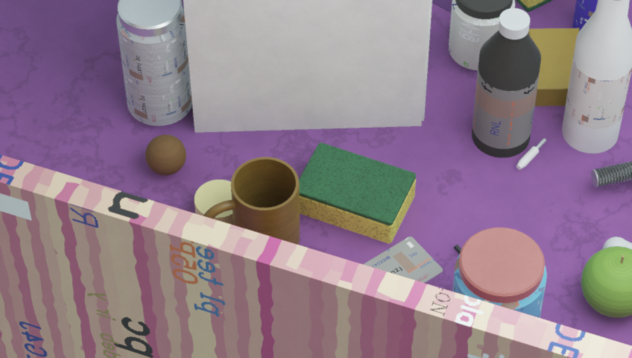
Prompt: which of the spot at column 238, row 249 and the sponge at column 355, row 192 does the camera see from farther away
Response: sponge at column 355, row 192

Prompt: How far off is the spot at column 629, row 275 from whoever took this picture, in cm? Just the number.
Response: 171

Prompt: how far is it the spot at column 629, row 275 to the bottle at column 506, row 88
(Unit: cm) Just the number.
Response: 23

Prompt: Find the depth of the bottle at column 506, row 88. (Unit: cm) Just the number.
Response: 180

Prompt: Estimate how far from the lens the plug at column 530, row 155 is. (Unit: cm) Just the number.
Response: 187

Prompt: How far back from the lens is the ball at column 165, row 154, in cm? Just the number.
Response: 184

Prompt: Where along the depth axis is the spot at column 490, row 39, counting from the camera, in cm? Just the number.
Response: 179

